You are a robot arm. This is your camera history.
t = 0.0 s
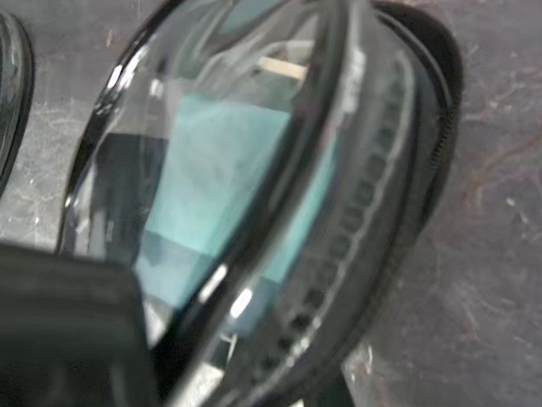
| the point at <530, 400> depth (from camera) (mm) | 109 |
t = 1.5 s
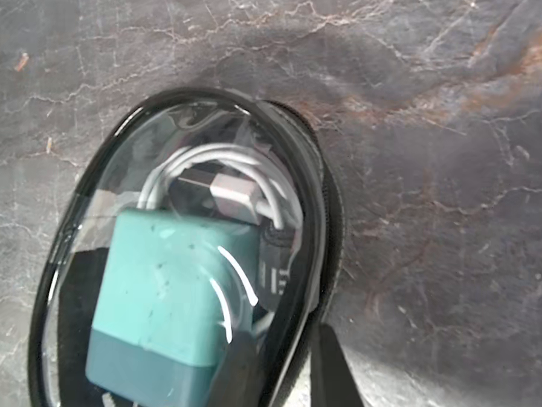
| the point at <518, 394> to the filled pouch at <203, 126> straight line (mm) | 112 |
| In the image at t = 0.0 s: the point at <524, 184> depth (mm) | 106 |
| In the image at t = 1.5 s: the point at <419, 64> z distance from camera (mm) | 123 |
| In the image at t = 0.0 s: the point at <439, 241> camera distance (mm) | 115 |
